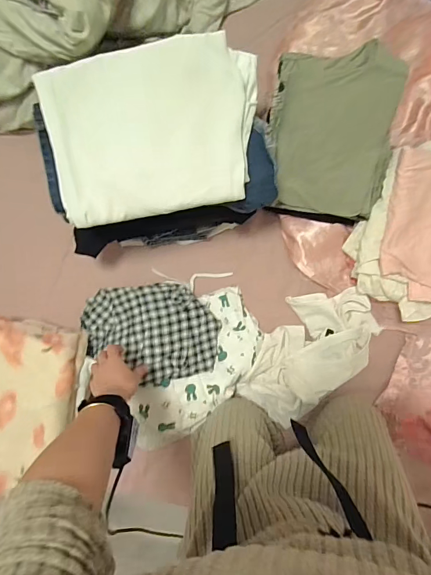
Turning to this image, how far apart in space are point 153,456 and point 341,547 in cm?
55.7

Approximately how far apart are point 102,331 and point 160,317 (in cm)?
13.2

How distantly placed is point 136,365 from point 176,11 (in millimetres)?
656

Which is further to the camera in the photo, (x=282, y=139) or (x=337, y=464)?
(x=282, y=139)

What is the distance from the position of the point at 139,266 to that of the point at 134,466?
1.410ft

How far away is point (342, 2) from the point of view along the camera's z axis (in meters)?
0.702

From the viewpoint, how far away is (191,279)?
0.781 m

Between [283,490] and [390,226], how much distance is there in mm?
493

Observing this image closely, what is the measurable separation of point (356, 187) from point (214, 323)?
0.380 m

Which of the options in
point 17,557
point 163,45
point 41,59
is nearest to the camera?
point 17,557

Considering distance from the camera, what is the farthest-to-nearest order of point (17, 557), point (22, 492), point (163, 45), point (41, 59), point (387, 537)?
point (41, 59), point (163, 45), point (387, 537), point (22, 492), point (17, 557)

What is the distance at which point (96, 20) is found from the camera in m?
0.536

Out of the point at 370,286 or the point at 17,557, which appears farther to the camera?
the point at 370,286

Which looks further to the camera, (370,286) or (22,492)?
(370,286)

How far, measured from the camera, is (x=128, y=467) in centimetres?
76.9

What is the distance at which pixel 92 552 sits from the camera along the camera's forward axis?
260 mm

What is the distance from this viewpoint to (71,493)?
12.22 inches

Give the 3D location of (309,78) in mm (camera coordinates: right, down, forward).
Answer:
(174, -387, 662)

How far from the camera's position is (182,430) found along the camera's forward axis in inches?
28.63

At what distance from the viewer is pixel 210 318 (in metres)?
0.740

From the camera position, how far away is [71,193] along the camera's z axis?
1.822 ft

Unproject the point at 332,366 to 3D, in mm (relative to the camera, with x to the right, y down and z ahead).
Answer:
(240, 163, 735)

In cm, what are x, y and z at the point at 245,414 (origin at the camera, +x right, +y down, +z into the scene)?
(5.8, 24.3, 68.3)
